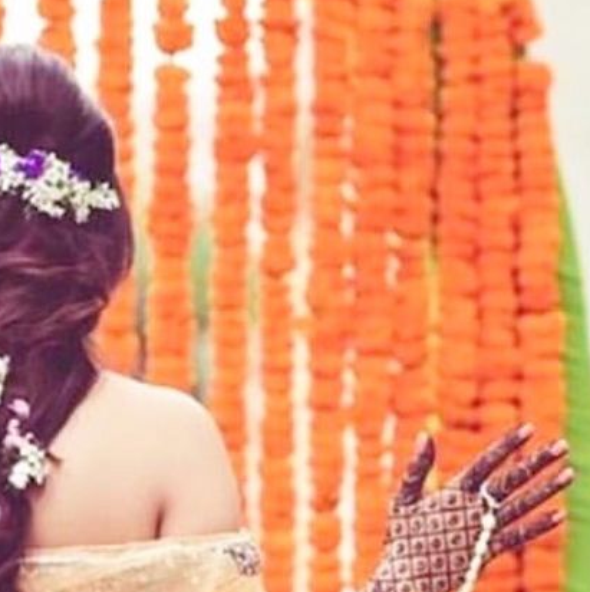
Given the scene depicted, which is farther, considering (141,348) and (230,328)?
(141,348)

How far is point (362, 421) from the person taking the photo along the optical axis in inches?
212

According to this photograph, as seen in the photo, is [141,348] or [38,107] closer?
[38,107]

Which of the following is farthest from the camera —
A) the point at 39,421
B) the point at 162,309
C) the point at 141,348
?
the point at 141,348

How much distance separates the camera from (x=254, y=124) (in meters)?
5.36

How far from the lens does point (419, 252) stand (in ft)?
17.9

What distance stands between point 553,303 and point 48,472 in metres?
2.04

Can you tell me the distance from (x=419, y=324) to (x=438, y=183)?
167mm

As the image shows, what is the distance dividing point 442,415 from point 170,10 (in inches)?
20.9

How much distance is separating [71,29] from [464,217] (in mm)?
489

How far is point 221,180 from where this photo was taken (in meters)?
5.36

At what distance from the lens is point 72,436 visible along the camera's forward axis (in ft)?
11.5

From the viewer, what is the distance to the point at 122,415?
3531 millimetres

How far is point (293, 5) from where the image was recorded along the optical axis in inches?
211

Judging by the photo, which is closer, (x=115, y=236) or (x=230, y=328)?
(x=115, y=236)

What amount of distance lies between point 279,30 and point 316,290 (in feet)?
0.92

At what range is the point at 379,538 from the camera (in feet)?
17.7

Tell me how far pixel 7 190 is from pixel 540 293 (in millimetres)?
2026

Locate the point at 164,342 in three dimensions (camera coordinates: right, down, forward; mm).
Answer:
(-138, 49, 5301)

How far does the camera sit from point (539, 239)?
547 cm

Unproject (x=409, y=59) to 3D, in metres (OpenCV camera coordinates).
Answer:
(0.12, -0.26, 5.46)

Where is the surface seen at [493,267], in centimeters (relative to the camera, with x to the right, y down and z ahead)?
(21, -3, 546)

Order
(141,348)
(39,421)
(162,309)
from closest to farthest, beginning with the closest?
(39,421)
(162,309)
(141,348)
